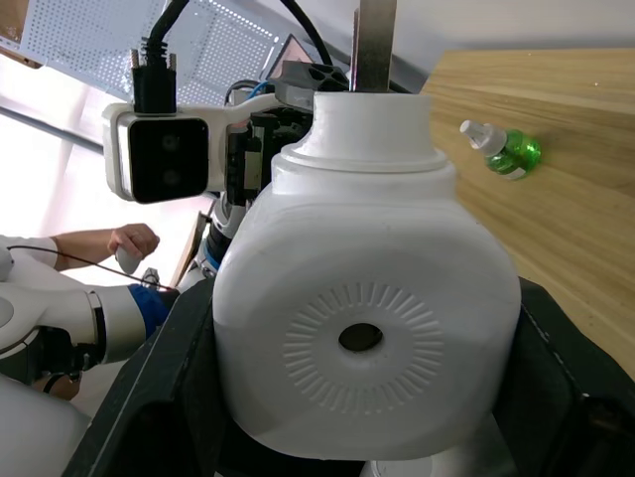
Estimate how far from the lens pixel (367, 401) is. Round it. Don't use digits.
Answer: Eight centimetres.
Work out how far pixel (260, 148) is from the camera's viewpoint. Round it. Don't use digits.
Answer: Twenty centimetres.
Please compare pixel (63, 363) and pixel (255, 301) and say which is nearer to the camera.
Answer: Pixel (255, 301).
